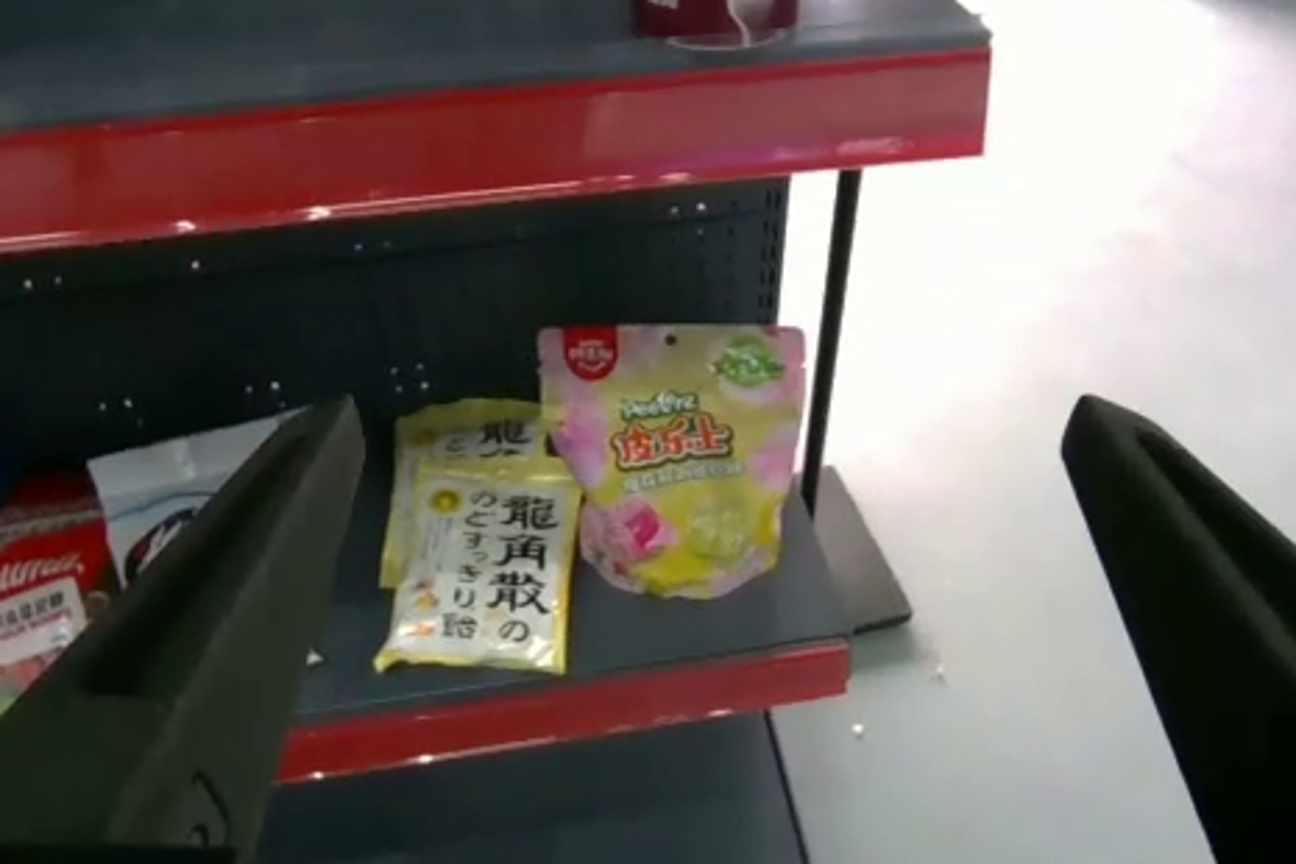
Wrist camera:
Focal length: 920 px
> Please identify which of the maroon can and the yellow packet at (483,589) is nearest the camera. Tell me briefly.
The maroon can, by the look of it.
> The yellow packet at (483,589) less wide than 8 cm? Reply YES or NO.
NO
